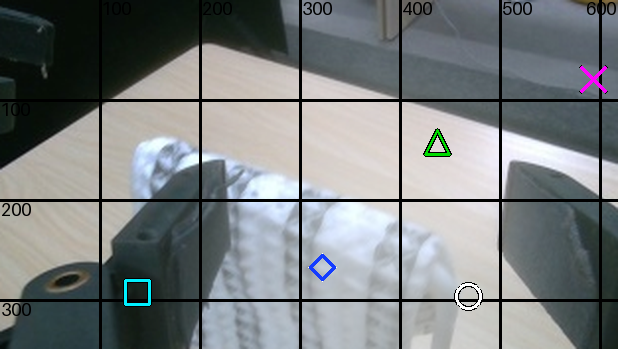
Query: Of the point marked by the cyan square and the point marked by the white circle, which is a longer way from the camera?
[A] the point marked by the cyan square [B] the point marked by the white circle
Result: B
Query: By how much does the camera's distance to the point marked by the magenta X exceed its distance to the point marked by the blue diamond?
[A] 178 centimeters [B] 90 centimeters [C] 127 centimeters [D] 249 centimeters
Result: C
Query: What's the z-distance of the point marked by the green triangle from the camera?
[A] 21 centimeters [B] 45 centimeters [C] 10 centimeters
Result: B
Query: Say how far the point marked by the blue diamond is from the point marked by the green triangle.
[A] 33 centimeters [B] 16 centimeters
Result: A
